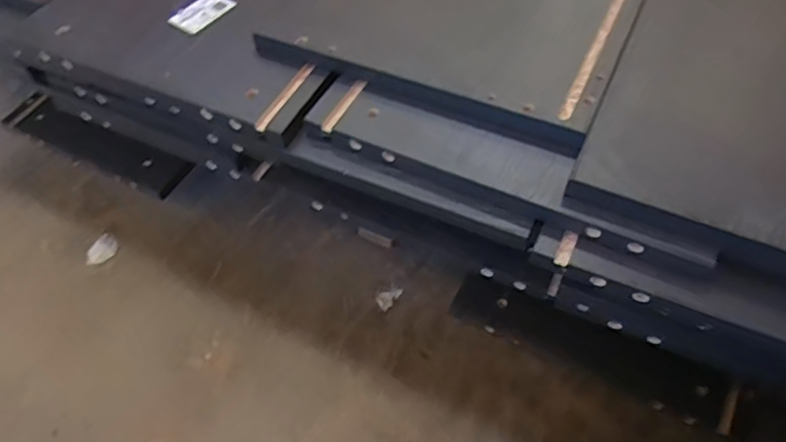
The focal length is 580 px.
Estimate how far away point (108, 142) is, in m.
0.85
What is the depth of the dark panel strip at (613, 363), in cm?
65.6
